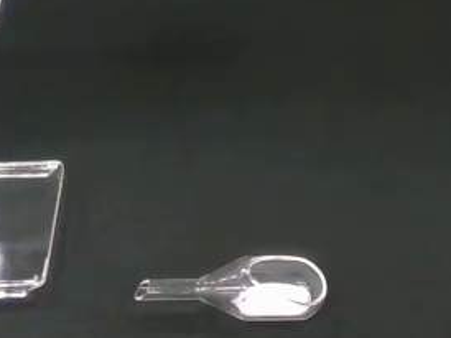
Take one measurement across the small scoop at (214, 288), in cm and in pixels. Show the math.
Physical span ~ 10.7 cm
Edge pixels: (137, 288), (326, 288)
Span in pixels = 326 - 137 = 189 px
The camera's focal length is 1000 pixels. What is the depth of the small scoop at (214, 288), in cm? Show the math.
Distance from the camera = focal length * physical span / span in pixels = 1000 * 10.7 / 189 = 56.6 cm
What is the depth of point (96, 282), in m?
0.574
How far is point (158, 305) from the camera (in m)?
0.564
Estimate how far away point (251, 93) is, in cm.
69.7
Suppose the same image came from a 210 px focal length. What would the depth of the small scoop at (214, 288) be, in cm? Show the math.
Distance from the camera = focal length * physical span / span in pixels = 210 * 10.7 / 189 = 11.9 cm
